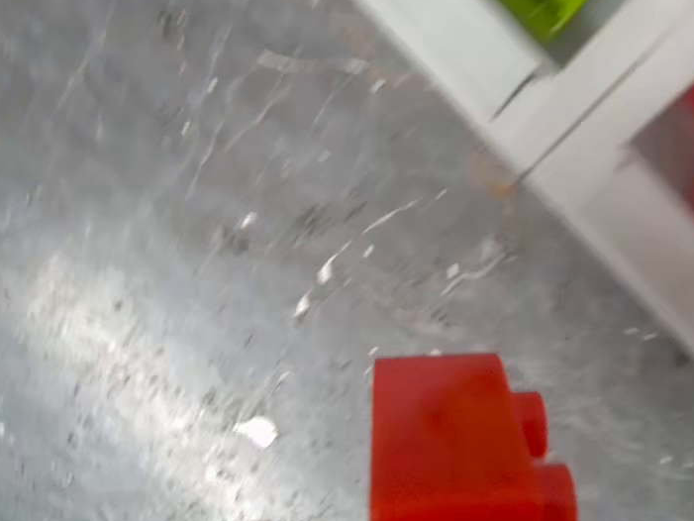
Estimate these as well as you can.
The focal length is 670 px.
### Is distance camera to the red brick located at <452, 460> smaller than 20 cm? (Y/N)
Y

### Tell me the distance between the camera and the point at <97, 12>.
approx. 22.1 cm

### How far apart, point to point, are the point at <12, 157> and the red brick located at <452, 460>?
approx. 19.3 cm

### I want to know how far the point at <416, 314> is from the camera.
approx. 21.0 cm

### Please give distance of the point at <392, 49> from the point at <42, 448>.
approx. 15.7 cm

### What's the range from the camera to the point at <42, 448>?
approx. 23.3 cm

### Tell me the distance between the camera and the point at <614, 50>.
approx. 13.4 cm

